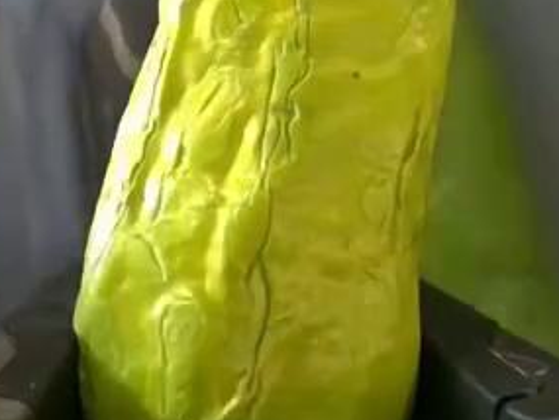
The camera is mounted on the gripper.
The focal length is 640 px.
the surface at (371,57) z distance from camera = 0.074m
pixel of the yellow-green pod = (269,175)
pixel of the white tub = white tub not visible
